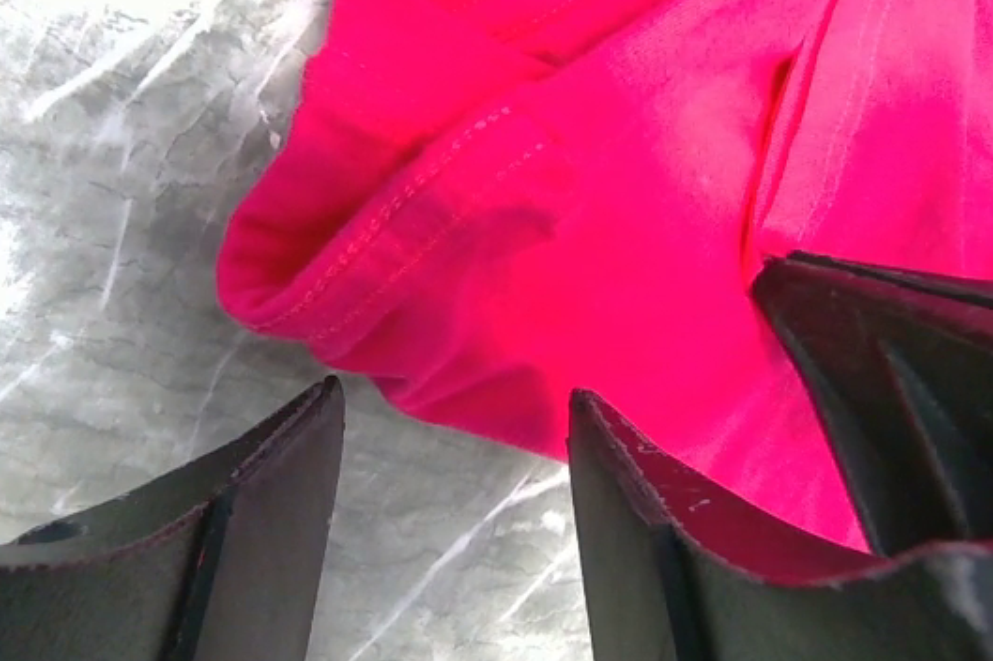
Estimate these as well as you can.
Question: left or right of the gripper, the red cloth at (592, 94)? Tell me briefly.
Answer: Right, that's it.

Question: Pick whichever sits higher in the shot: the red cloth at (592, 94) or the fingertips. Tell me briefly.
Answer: The red cloth at (592, 94) is higher in the shot.

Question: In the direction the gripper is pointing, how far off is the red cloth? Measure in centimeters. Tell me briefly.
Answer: I'd say 4.6 cm.

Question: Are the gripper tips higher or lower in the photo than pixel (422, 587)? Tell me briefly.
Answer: In the photo, the gripper tips appear higher than pixel (422, 587).

